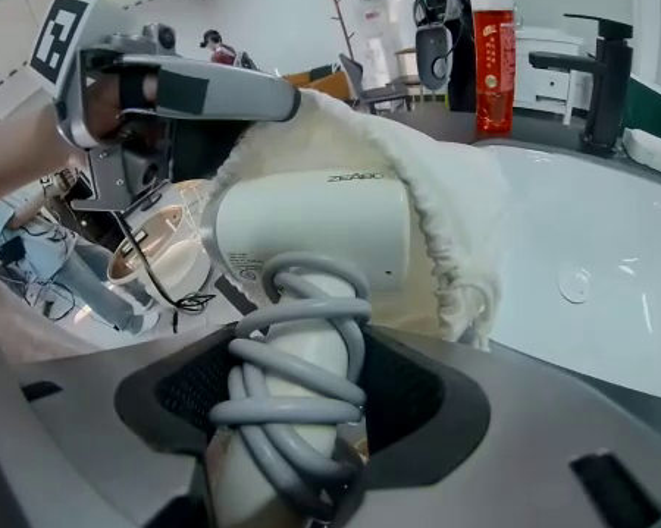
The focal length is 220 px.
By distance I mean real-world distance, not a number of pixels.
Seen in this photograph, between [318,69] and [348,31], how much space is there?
0.81m

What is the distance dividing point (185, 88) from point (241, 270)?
0.10 metres

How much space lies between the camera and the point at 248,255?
0.346ft

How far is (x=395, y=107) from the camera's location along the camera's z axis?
6.815 feet

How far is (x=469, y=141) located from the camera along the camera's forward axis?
0.933 ft

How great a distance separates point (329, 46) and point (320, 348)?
3469mm

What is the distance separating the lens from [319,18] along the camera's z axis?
1.76 meters

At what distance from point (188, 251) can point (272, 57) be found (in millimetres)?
3467

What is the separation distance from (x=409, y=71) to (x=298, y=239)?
294.9cm

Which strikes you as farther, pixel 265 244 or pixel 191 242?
pixel 191 242

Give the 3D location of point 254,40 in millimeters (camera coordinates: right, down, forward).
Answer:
(-1132, -3580, 2315)

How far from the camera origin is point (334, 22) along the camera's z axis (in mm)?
1760

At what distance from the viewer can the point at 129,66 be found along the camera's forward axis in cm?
6.0

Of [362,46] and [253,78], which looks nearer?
[253,78]

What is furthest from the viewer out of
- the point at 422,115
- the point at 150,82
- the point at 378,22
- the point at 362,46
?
the point at 362,46

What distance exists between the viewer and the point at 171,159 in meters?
0.13

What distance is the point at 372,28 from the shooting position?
158.2 cm

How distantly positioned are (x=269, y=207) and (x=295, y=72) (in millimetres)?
3867

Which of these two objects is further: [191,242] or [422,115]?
[191,242]

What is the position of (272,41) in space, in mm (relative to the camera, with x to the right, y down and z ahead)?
(-795, -3369, 2262)

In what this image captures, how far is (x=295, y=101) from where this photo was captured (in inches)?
3.98

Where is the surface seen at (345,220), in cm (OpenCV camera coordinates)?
(0.7, -2.0, 10.1)

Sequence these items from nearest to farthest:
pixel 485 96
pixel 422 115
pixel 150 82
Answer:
pixel 150 82
pixel 485 96
pixel 422 115
